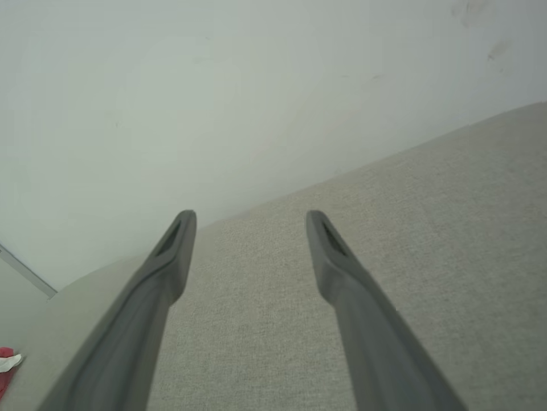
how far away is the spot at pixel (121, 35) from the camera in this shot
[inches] Roughly 20.8 in.
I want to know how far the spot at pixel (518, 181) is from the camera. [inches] Roughly 11.1 in.
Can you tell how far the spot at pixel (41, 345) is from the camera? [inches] Roughly 17.7 in.
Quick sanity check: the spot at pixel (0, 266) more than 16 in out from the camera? Yep.
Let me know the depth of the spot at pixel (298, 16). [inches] Roughly 19.8 in.
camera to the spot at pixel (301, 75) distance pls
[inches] Roughly 21.9 in.
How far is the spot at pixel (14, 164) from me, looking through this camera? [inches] Roughly 27.7 in.
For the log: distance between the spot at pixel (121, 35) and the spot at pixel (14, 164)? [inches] Roughly 20.1 in.
